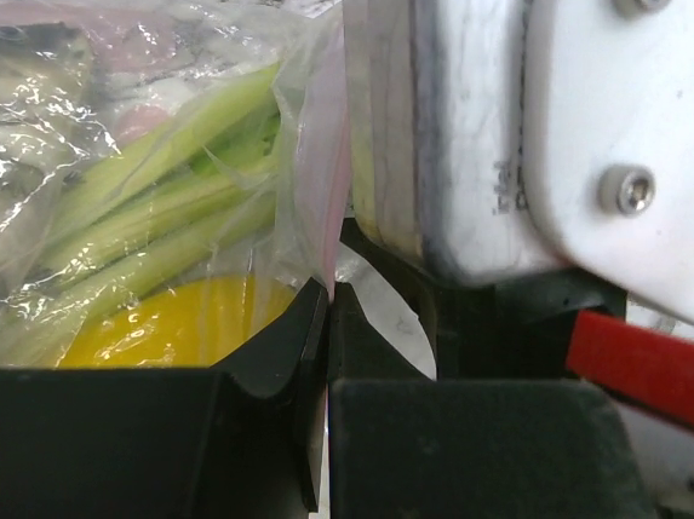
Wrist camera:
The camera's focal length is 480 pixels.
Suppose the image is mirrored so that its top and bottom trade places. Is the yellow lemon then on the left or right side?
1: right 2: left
2

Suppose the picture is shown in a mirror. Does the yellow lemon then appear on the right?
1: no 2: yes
2

